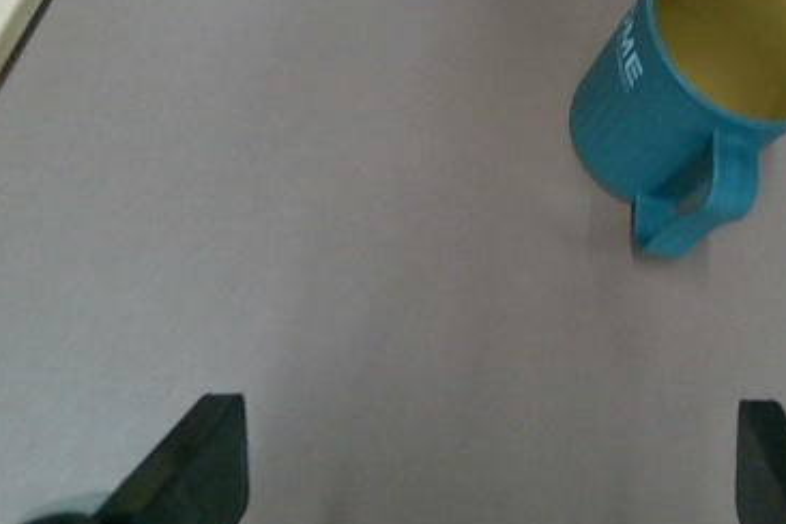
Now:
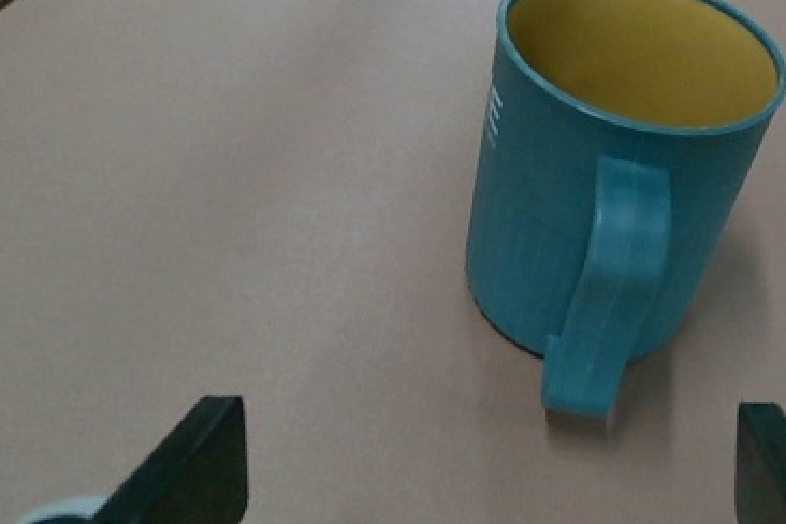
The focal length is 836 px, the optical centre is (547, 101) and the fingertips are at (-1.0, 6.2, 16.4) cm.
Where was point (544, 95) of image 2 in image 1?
[685, 90]
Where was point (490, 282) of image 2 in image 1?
[596, 153]
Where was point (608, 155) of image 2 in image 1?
[721, 133]
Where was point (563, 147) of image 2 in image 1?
[690, 119]
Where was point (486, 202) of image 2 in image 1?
[603, 108]
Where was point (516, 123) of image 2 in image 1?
[653, 91]
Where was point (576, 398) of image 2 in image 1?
[665, 251]
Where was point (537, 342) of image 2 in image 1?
[629, 195]
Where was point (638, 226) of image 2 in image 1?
[740, 184]
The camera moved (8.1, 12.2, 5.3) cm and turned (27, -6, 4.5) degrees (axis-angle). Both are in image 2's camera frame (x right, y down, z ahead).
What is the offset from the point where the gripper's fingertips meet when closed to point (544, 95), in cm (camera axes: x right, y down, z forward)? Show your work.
Match in image 1: (685, 90)
Lens distortion: small
With the camera's turn undone = (685, 90) rotated by (-27, 6, -4.5) degrees = (815, 501)
Disparity in y = 501 - 95 = 406 px
Pixels from centre = 501 - 101 = 400 px
Depth = (focal length · move down - pixels from centre · move ahead) / disparity = (836 · 12.2 - 400 · 5.3) / 406 = (10199.2 - 2120) / 406 = 8079.2 / 406 = 19.9 cm
Right of the camera = (x - centre x) · depth / focal length = (544 - 547) · 19.9 / 836 = -0.1 cm
Down from the camera = (y - centre y) · depth / focal length = (95 - 101) · 19.9 / 836 = -0.1 cm
Offset = (right, down, depth) - fingertips = (-0.1, -0.1, 19.9) - (-1.0, 6.2, 16.4) = (0.9, -6.3, 3.5) cm
Between the fingers? no
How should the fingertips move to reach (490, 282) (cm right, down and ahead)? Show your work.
Match in image 1: (596, 153)
Lens distortion: small
With the camera's turn undone = (596, 153) rotated by (-27, 6, -4.5) degrees = (724, 589)
Disparity in y = 589 - 282 = 307 px
Pixels from centre = 589 - 101 = 488 px
Depth = (focal length · move down - pixels from centre · move ahead) / disparity = (836 · 12.2 - 488 · 5.3) / 307 = (10199.2 - 2586.4) / 307 = 7612.8 / 307 = 24.8 cm
Right of the camera = (x - centre x) · depth / focal length = (490 - 547) · 24.8 / 836 = -1.7 cm
Down from the camera = (y - centre y) · depth / focal length = (282 - 101) · 24.8 / 836 = 5.4 cm
Offset = (right, down, depth) - fingertips = (-1.7, 5.4, 24.8) - (-1.0, 6.2, 16.4) = (-0.7, -0.8, 8.4) cm
Between the fingers? no
